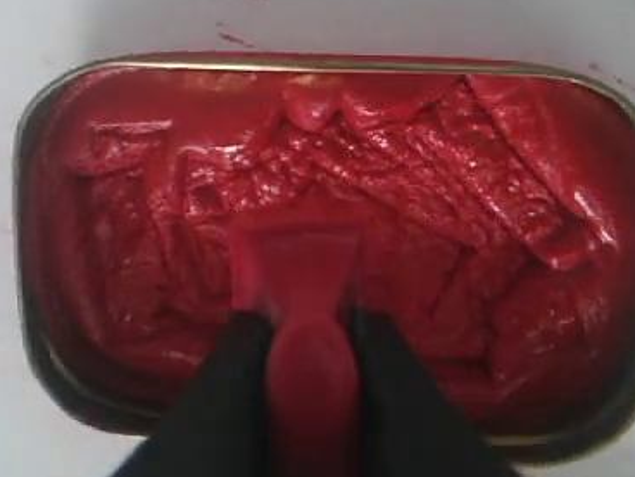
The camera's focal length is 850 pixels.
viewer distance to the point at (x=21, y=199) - 18.7 centimeters
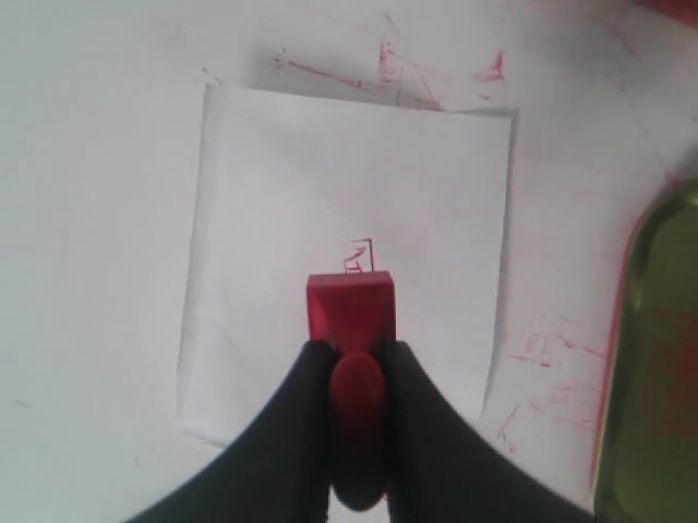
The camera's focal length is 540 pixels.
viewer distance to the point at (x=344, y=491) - 9.8 centimeters
